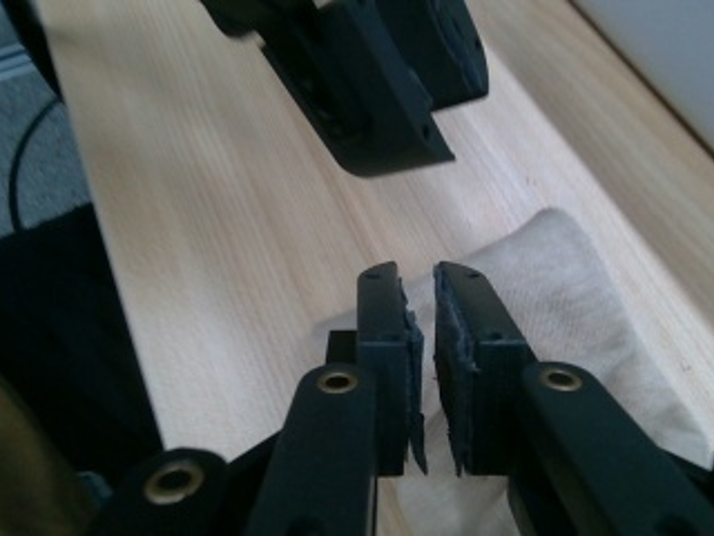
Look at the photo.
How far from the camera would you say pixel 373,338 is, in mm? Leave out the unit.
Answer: 65
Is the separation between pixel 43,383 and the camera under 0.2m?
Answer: No.
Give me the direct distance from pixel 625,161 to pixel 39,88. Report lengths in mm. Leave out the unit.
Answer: 1302
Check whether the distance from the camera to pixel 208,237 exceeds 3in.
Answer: Yes.
